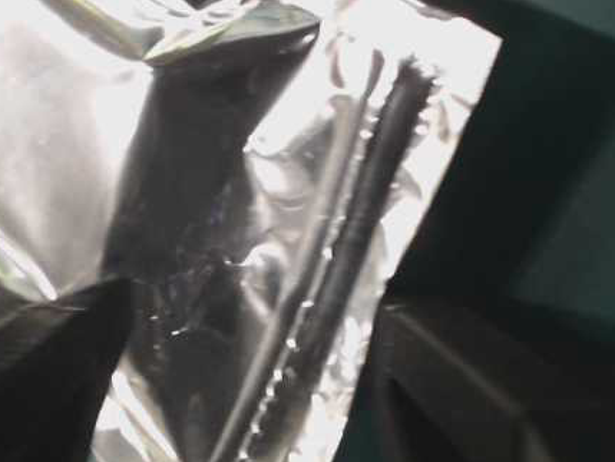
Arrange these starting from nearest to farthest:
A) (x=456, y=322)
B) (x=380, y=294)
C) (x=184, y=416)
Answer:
(x=456, y=322), (x=380, y=294), (x=184, y=416)

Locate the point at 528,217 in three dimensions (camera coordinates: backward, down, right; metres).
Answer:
(-0.142, -0.002, 0.033)

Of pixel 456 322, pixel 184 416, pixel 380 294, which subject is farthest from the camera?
pixel 184 416

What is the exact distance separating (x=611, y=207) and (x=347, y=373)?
54mm

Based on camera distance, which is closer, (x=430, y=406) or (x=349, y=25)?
(x=430, y=406)

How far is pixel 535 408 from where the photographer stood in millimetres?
101

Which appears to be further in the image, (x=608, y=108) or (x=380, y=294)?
(x=380, y=294)

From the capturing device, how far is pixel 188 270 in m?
0.188

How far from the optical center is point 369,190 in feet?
0.523

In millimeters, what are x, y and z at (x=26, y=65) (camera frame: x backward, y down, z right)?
(-219, -39, -67)

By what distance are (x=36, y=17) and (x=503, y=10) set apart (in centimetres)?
11.8

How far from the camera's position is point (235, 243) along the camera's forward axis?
0.587 ft

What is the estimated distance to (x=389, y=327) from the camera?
0.153 metres

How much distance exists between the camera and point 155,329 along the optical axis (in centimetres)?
19.4

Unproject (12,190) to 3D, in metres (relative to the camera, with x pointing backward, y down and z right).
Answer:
(-0.226, -0.010, -0.072)

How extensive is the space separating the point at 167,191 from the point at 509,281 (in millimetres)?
79

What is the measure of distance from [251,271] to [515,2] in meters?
0.067

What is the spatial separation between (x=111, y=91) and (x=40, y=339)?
8.1 centimetres

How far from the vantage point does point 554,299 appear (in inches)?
5.50

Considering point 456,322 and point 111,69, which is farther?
point 111,69

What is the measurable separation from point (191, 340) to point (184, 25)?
0.208 feet

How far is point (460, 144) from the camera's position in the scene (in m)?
0.150

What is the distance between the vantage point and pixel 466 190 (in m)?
0.149
